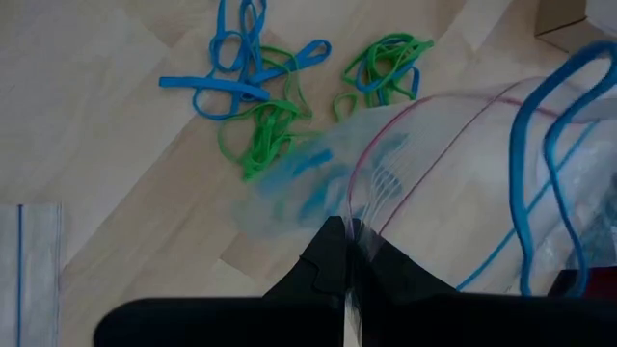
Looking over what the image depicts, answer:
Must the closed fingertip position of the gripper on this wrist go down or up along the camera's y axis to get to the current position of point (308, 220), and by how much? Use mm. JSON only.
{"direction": "down", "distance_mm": 22}

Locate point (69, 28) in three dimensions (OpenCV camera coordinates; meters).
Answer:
(-0.164, -0.100, 0.210)

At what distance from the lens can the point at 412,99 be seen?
1.016 ft

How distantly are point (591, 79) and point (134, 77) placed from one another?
1.717 ft

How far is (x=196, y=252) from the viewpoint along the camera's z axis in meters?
0.250

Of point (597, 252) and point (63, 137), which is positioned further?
point (597, 252)

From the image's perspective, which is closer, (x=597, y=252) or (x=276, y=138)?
(x=276, y=138)

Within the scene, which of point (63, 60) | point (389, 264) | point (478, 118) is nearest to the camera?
point (389, 264)

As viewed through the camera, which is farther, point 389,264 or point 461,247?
point 461,247

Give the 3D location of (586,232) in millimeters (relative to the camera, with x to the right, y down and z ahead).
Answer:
(369, 77, 415)

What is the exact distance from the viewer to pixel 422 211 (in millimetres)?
325

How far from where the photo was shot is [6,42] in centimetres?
19.9

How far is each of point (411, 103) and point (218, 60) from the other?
185 mm

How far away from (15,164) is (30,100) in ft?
0.142

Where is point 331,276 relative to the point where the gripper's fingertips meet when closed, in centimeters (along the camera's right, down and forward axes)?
(-0.7, 0.2, -4.5)

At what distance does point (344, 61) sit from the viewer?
0.283 meters

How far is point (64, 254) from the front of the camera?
0.219 m

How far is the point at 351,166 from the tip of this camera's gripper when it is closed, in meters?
0.184

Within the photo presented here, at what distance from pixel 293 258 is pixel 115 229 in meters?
0.143

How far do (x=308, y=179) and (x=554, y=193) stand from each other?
336 millimetres

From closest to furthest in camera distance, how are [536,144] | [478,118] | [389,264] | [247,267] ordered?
[389,264] → [247,267] → [478,118] → [536,144]

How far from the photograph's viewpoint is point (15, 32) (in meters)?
0.201

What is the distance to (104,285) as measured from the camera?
229mm

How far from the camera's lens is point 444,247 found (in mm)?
341

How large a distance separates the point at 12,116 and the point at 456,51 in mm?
381

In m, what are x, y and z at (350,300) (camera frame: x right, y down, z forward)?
(0.011, 0.035, 0.087)

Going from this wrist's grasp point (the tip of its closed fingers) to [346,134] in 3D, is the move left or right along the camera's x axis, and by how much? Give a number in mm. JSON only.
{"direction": "right", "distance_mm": 21}
